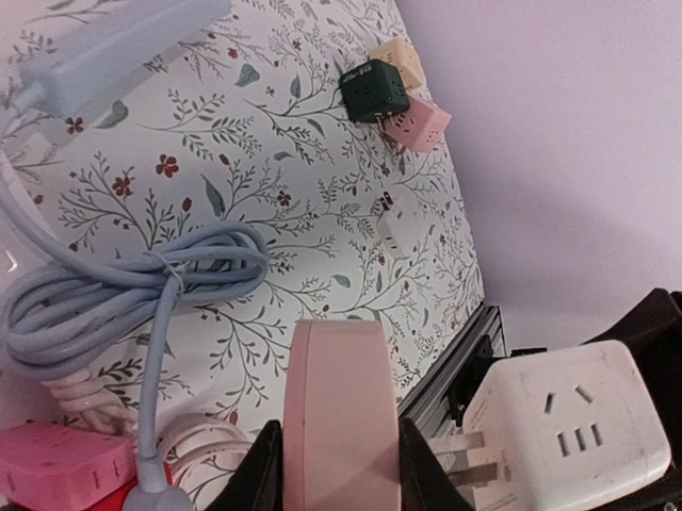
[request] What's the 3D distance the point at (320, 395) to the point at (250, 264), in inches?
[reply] 6.6 inches.
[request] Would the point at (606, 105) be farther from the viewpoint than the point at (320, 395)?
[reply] Yes.
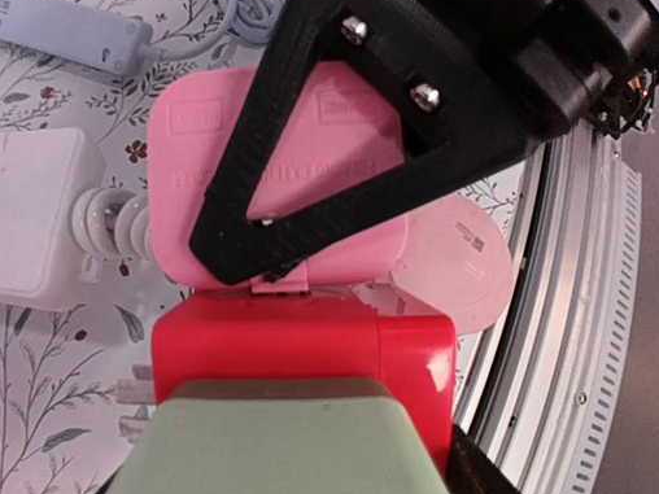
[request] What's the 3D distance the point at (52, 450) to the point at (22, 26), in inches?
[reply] 11.8 inches.
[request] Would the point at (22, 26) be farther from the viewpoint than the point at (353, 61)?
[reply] Yes.
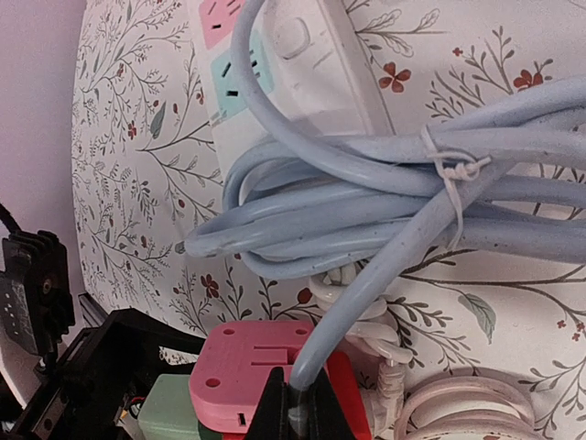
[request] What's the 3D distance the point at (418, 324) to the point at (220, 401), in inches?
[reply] 3.7 inches.
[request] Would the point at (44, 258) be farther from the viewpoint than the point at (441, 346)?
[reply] No.
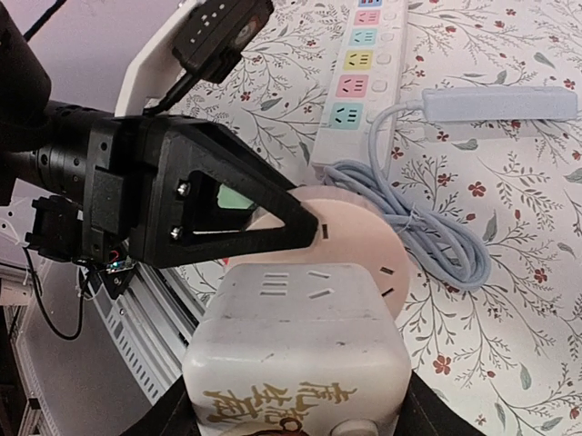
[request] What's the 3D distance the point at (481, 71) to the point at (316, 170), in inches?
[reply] 9.4 inches.
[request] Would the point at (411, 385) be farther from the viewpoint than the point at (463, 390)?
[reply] No.
